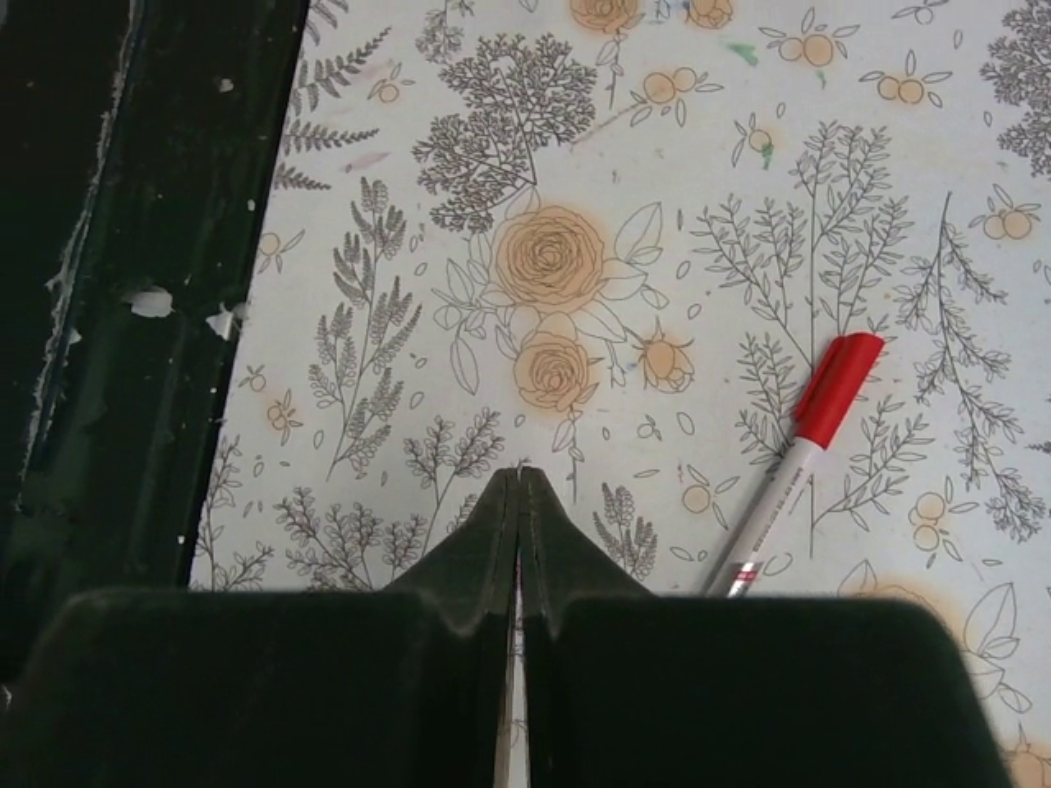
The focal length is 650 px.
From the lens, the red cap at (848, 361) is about 21.0 centimetres away.
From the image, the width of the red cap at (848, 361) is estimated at 1.5 centimetres.
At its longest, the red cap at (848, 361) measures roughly 4.0 centimetres.
